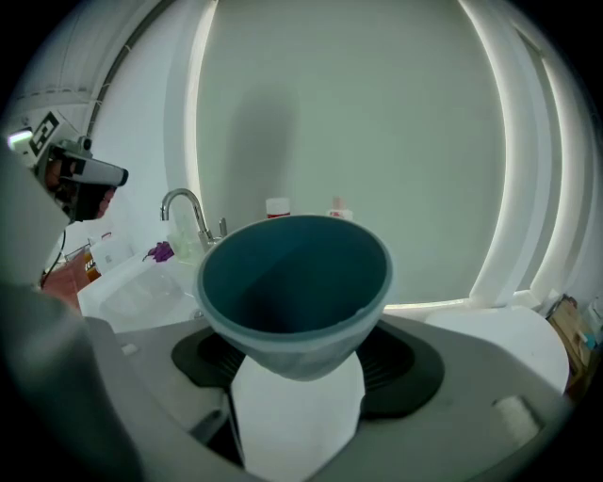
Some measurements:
Query: I need to know which is nearer the camera, point column 351, row 259 or point column 170, row 232.
Result: point column 351, row 259
Query: Give me the difference in range between point column 184, row 213 and point column 363, row 173, the first being farther.
Result: 102 mm
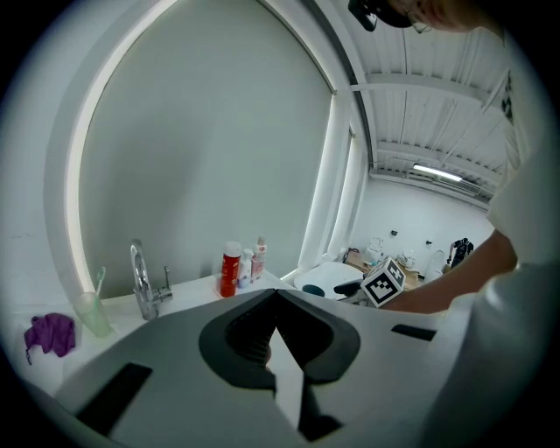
Query: I need to know which is nearer the camera, point column 268, row 108 or point column 372, row 221.
Result: point column 268, row 108
Query: Give me the difference in range between point column 372, row 192 and point column 179, row 282, the first being farther.
Result: 2760 mm
